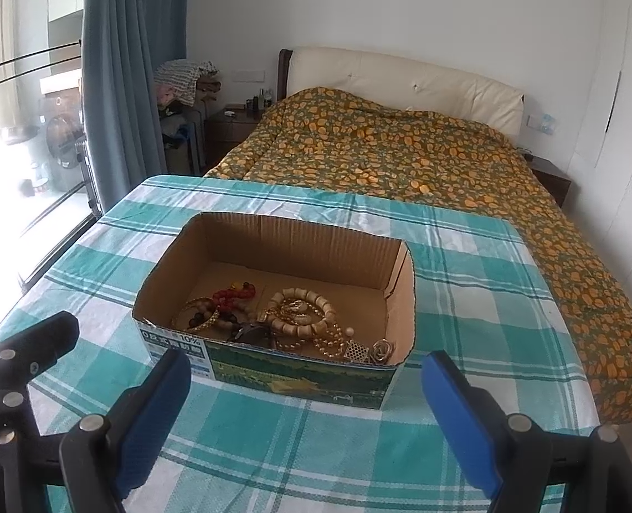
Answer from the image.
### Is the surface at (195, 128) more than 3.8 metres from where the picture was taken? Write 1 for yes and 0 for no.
0

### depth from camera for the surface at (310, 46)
The surface at (310, 46) sits about 2.00 metres away.

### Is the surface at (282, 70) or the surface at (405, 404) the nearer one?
The surface at (405, 404), I think.

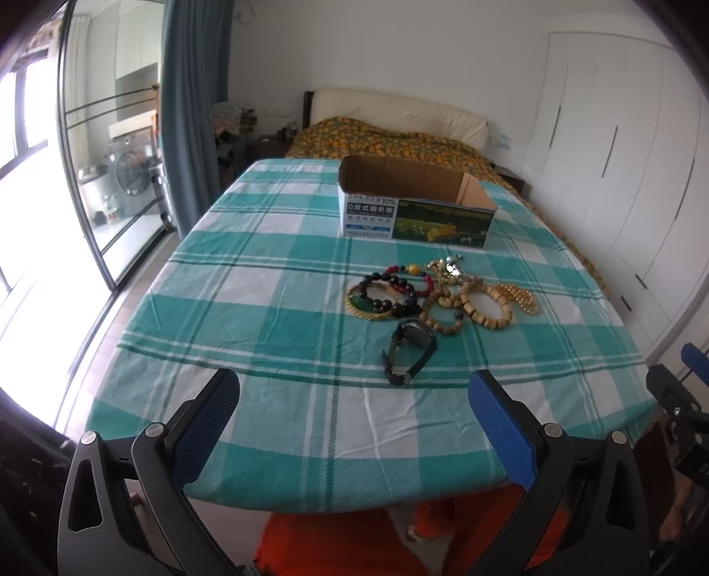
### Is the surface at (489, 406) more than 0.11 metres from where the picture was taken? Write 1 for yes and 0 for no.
0

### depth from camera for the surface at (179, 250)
The surface at (179, 250) sits about 0.39 metres away.

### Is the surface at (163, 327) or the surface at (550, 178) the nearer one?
The surface at (163, 327), I think.

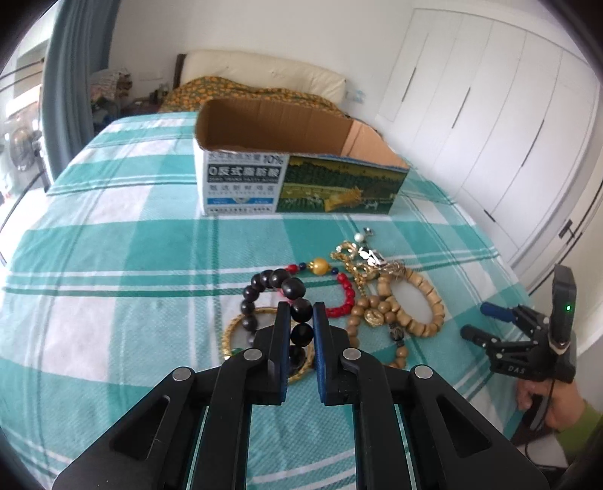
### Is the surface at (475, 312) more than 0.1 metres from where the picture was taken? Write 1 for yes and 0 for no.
1

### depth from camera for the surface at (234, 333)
The surface at (234, 333) sits about 0.16 metres away.

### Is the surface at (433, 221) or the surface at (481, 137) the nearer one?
The surface at (433, 221), I think.

